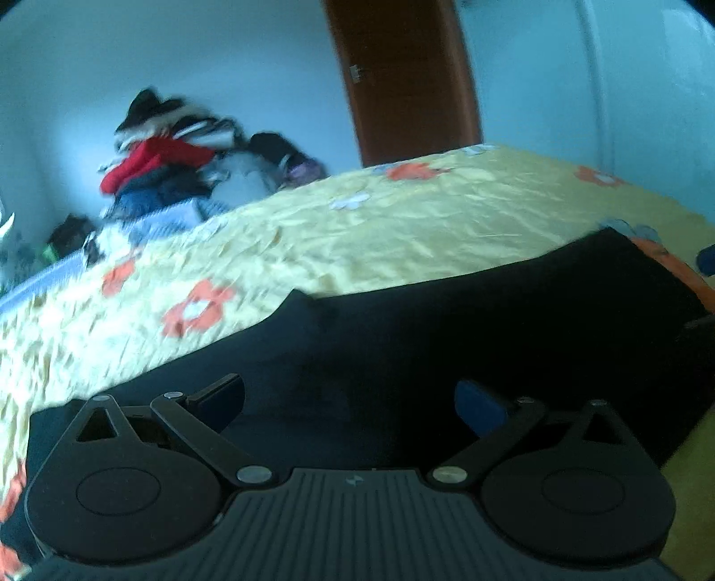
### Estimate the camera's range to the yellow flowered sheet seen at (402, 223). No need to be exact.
Roughly 38 centimeters

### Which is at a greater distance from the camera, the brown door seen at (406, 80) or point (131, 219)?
The brown door seen at (406, 80)

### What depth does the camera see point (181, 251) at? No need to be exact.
Roughly 50 centimeters

